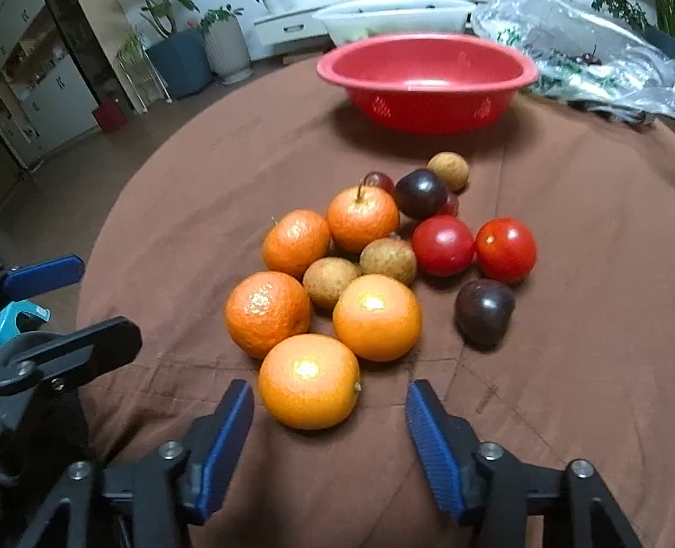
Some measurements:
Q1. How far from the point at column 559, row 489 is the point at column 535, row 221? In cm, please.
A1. 16.1 cm

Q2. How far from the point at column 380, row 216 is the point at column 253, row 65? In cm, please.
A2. 264.7 cm

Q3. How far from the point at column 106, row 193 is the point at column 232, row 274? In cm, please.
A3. 187.6 cm

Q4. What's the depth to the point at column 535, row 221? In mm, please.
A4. 177 mm

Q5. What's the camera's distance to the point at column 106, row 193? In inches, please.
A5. 59.9 in

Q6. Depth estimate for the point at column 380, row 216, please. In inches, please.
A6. 6.6 in

